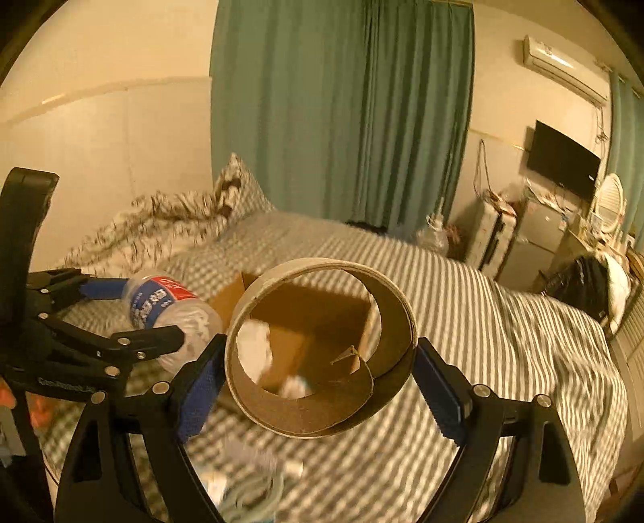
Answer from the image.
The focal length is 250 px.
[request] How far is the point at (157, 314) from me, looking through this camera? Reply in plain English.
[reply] The range from the camera to the point at (157, 314) is 5.5 inches.
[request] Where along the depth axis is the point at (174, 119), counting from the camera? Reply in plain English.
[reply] Relative to the camera, the point at (174, 119) sits at a depth of 23.1 inches.
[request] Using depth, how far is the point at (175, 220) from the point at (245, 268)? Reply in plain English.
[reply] The estimated distance from the point at (245, 268) to the point at (175, 220) is 13.0 inches.
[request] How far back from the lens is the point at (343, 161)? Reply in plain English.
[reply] From the viewpoint of this photo, the point at (343, 161) is 74.2 inches away.
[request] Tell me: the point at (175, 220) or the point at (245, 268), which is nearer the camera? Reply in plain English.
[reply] Comparing the point at (175, 220) with the point at (245, 268), the nearer to the camera is the point at (245, 268).
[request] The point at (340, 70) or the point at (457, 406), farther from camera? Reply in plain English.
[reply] Of the point at (340, 70) and the point at (457, 406), the one farther from the camera is the point at (340, 70).
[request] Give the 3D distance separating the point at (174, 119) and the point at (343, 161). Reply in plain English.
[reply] Measured point to point, the point at (174, 119) and the point at (343, 161) are 59.3 inches apart.
